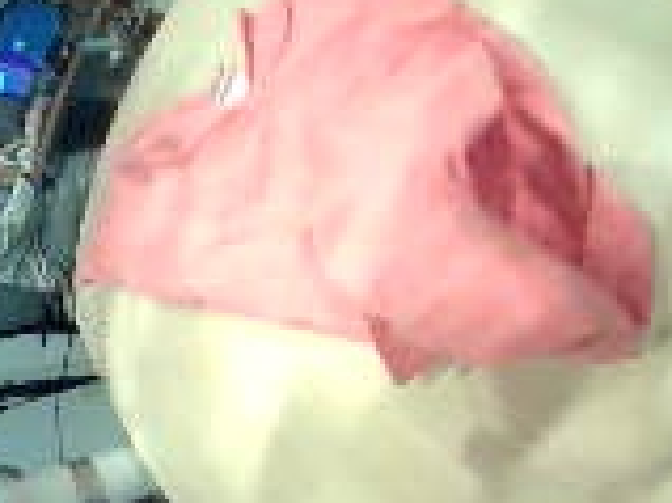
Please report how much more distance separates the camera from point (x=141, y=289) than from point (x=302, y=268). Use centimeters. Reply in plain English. The camera's distance to point (x=141, y=289) is greater than its distance to point (x=302, y=268) by 13.8cm.
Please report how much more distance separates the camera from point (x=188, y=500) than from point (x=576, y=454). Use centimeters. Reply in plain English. The camera's distance to point (x=188, y=500) is greater than its distance to point (x=576, y=454) by 19.4cm.
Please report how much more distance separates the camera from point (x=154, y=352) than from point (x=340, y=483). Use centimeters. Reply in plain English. The camera's distance to point (x=154, y=352) is greater than its distance to point (x=340, y=483) by 16.3cm.
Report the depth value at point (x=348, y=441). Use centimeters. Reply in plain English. From the viewpoint of this photo, point (x=348, y=441) is 19.6cm away.
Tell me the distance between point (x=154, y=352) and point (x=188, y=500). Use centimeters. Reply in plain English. Taking depth into account, point (x=154, y=352) and point (x=188, y=500) are 20.1cm apart.
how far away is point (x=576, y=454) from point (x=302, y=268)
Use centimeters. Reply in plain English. Measured point to point, point (x=302, y=268) and point (x=576, y=454) are 20.5cm apart.
